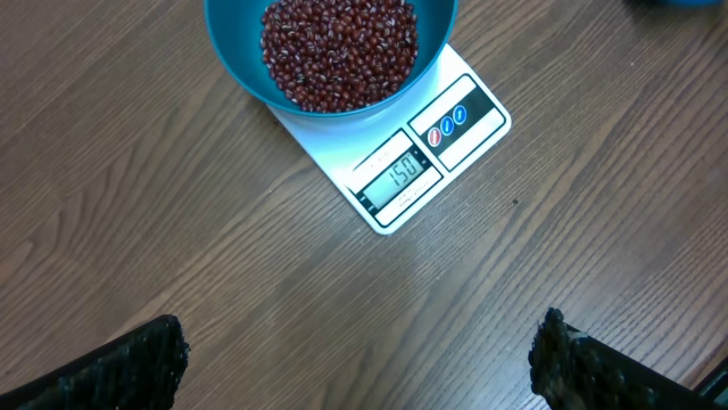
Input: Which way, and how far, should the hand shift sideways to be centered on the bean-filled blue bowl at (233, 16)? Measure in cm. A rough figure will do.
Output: left 10 centimeters
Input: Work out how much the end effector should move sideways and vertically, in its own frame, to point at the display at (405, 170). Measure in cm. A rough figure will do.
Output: right 3 centimeters, down 4 centimeters
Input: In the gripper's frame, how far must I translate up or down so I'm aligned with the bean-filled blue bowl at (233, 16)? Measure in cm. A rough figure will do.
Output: up 8 centimeters
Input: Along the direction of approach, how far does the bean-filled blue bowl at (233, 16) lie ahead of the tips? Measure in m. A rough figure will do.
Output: 0.23 meters
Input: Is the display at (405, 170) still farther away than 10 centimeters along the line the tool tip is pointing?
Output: yes
